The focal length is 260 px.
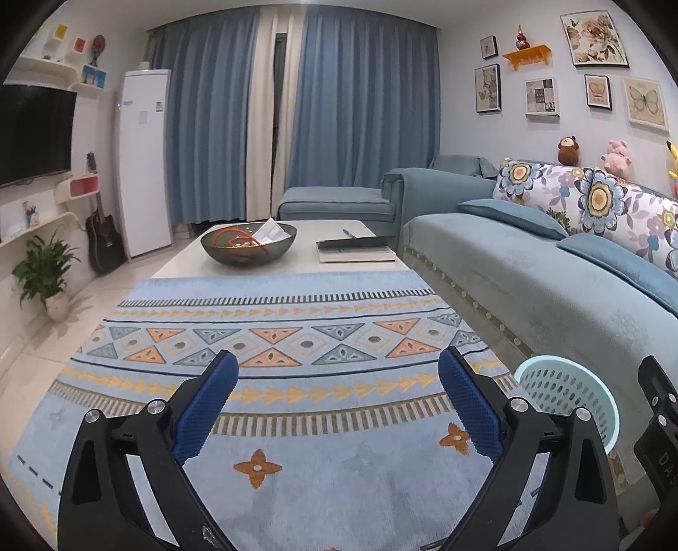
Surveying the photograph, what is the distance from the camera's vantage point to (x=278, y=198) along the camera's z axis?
2.386 metres

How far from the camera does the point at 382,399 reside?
0.275m

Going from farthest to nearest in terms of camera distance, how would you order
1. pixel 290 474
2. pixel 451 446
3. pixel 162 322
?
pixel 162 322 > pixel 451 446 > pixel 290 474

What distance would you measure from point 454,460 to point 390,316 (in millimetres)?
275

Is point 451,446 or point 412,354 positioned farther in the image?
point 412,354

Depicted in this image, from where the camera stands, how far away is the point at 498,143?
5.162 ft

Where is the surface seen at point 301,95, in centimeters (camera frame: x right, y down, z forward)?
(-36.6, -177.3, 202.8)

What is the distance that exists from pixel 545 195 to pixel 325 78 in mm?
2157

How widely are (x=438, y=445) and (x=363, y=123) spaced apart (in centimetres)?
259.5

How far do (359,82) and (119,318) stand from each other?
8.785 feet

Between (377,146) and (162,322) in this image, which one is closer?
(162,322)

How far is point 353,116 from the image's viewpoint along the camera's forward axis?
2.169 m

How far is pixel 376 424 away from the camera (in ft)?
0.797

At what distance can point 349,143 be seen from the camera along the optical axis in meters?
2.259

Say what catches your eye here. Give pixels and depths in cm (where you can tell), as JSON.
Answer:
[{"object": "potted plant", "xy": [45, 276]}, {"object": "dark bowl", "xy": [249, 244]}, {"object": "pen", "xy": [349, 234]}, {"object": "patterned blue tablecloth", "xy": [276, 339], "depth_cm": 37.5}]

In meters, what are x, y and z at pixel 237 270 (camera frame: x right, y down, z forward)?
(-0.255, -0.025, 0.620)

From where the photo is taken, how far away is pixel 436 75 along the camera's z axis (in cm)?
204.6

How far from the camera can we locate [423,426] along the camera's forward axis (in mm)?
237
